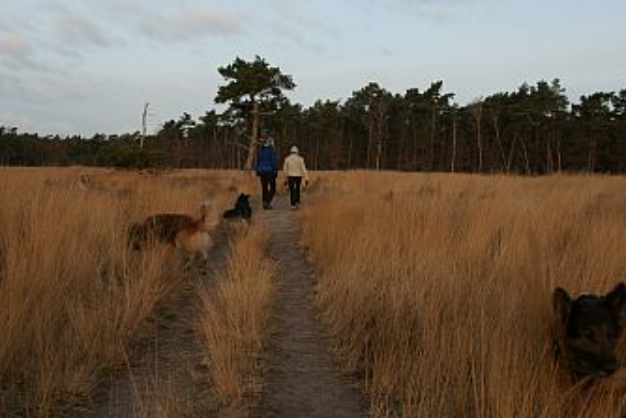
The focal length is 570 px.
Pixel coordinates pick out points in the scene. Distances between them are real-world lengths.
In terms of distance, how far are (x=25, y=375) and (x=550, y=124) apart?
204 ft

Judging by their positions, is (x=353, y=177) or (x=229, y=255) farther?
(x=353, y=177)

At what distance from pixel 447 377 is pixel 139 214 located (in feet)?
30.8

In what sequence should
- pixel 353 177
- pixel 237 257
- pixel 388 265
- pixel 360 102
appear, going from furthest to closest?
1. pixel 360 102
2. pixel 353 177
3. pixel 237 257
4. pixel 388 265

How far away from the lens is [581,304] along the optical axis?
3211 mm

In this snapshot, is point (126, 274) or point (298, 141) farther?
point (298, 141)

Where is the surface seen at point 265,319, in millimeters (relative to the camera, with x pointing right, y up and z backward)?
(-501, -1127, -5790)

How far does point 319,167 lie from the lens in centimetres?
7149

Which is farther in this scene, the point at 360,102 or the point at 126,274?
the point at 360,102

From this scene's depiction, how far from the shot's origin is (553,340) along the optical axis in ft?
11.5

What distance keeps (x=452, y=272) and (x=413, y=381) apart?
2.25 meters

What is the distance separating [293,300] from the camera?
710 cm

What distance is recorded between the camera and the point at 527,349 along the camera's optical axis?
371 cm

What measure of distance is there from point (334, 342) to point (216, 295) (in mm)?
1886

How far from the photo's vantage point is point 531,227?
8.09m

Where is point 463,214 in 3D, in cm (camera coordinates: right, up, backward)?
(269, -10, -1054)

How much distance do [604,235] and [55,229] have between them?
6.53m

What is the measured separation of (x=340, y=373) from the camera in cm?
463

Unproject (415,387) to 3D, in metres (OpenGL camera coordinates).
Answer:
(0.65, -1.16, -3.81)

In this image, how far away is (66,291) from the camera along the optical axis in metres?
5.75

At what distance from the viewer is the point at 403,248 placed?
302 inches

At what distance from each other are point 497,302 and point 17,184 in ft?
33.6

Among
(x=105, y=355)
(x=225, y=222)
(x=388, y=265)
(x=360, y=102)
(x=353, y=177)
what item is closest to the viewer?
(x=105, y=355)
